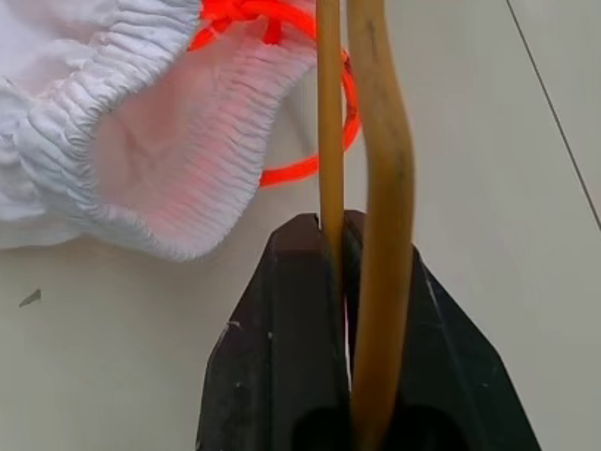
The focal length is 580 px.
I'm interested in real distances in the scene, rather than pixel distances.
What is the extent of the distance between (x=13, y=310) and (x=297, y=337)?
0.115m

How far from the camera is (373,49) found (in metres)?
0.053

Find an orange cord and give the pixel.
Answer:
[249,2]

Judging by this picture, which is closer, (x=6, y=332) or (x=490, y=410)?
(x=490, y=410)

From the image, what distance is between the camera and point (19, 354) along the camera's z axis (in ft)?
0.497

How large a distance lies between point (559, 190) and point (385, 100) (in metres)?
0.225

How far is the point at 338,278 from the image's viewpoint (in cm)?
7.6

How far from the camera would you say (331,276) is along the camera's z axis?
74 millimetres

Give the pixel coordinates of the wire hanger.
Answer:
(373, 91)

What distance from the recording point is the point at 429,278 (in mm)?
72

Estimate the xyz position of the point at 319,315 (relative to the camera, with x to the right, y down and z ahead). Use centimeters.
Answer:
(0.2, 1.0, 6.8)

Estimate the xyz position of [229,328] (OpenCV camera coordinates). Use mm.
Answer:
(-8, 12, 69)

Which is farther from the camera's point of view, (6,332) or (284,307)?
(6,332)

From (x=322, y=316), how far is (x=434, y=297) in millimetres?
14

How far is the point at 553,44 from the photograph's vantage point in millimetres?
271

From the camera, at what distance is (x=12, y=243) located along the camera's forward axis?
0.477ft

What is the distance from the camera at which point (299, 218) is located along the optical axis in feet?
0.276
